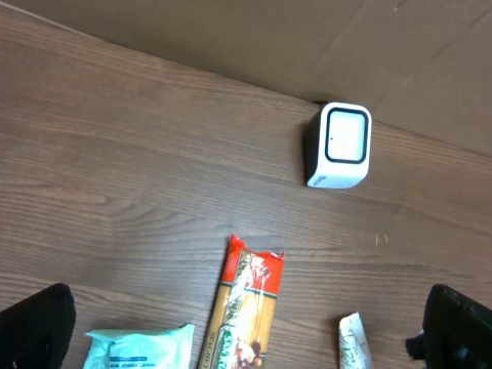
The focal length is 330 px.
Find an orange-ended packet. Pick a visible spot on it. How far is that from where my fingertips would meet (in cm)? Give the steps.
Where the fingertips would meet: pixel (242, 303), depth ≈ 9.5 cm
Orange-ended packet: pixel (235, 349), depth ≈ 42.8 cm
Ahead = object depth − fingertip depth = 42.8 − 9.5 = 33.3 cm
Right of the fingertips ≈ -1.2 cm
Down from the fingertips ≈ 17.7 cm
Distance = √(ahead² + right² + down²) = √(33.3² + (-1.2)² + 17.7²) = 37.7 cm
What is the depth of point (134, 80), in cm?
54.1
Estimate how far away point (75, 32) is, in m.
0.539
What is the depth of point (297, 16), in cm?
44.7
